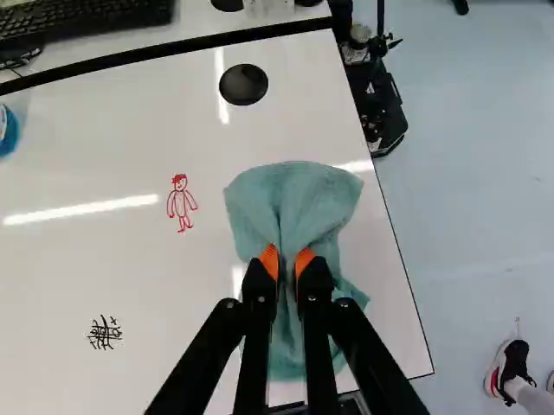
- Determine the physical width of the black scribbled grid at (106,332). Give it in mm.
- 49 mm
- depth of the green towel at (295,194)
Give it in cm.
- 18.0 cm
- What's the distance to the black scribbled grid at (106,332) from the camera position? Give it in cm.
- 28.5 cm
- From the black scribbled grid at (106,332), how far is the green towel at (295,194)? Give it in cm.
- 33.8 cm
